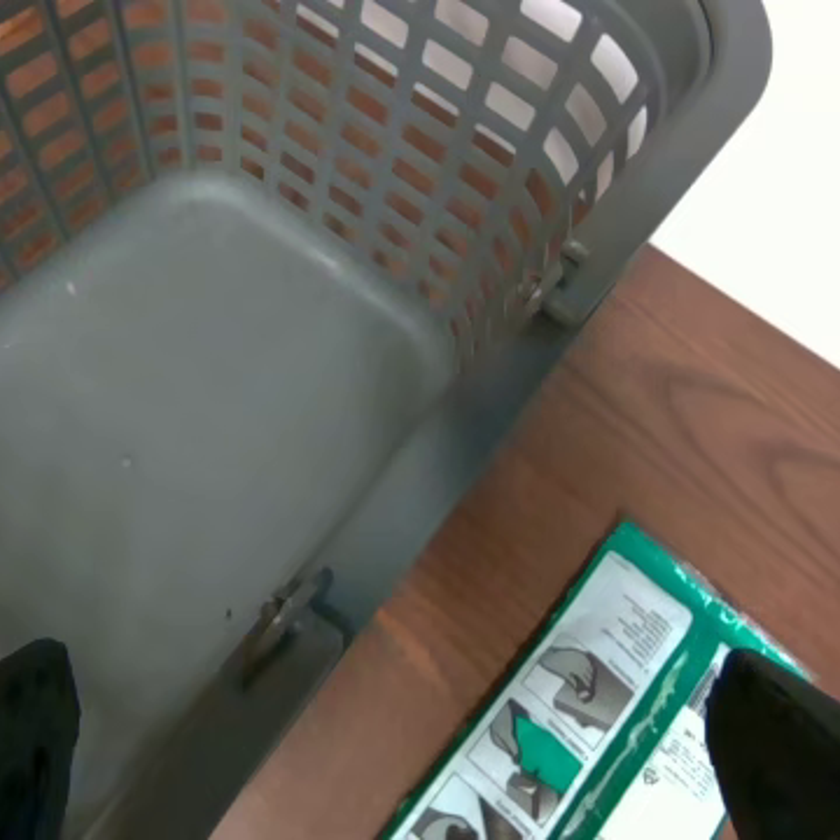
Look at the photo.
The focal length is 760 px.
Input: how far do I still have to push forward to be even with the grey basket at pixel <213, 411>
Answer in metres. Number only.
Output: 0.326
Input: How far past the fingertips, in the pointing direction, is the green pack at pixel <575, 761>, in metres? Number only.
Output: 0.204
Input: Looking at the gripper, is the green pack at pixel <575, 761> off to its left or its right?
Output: right
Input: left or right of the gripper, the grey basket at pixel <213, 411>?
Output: left
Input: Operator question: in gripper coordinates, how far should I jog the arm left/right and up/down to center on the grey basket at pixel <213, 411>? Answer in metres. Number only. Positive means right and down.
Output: -0.107, 0.117
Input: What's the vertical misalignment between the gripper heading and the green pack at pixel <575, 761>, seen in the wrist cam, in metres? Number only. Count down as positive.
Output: 0.260
